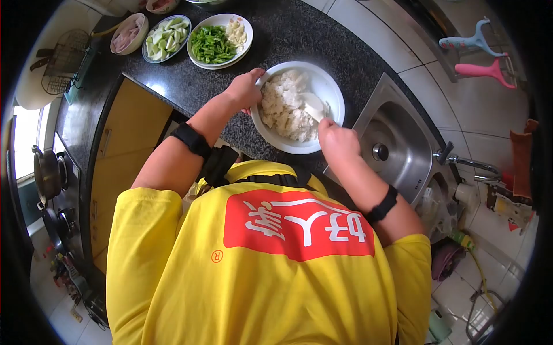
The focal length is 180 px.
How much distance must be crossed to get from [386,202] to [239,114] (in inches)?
15.21

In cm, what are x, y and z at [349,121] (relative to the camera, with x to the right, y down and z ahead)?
(21.0, -13.7, 44.9)

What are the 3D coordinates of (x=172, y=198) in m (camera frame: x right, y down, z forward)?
(-0.126, 0.034, 0.193)

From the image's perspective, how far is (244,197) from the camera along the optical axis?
207 millimetres

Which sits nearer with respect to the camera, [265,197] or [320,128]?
[265,197]

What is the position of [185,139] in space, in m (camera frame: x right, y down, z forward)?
(-0.123, -0.045, 0.223)

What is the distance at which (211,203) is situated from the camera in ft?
0.613

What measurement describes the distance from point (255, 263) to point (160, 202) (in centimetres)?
13.2

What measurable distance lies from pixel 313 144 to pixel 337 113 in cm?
9.8

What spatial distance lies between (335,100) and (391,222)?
297 mm

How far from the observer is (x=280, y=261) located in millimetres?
154

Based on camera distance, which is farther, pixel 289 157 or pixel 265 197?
pixel 289 157

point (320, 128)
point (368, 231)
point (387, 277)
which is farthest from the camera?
point (320, 128)

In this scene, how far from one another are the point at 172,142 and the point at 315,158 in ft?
1.202

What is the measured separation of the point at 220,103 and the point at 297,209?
19.6 centimetres

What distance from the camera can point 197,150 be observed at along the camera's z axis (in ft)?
0.782

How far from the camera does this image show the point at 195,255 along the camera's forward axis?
0.460 feet

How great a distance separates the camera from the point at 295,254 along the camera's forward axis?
0.582ft

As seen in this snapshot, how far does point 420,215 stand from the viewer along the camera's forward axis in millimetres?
552

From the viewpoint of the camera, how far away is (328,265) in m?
0.154

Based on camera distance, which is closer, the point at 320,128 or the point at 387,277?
the point at 387,277

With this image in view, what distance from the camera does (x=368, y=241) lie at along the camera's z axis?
18.0cm

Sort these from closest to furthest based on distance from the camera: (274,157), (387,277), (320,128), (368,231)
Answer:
(387,277) → (368,231) → (320,128) → (274,157)
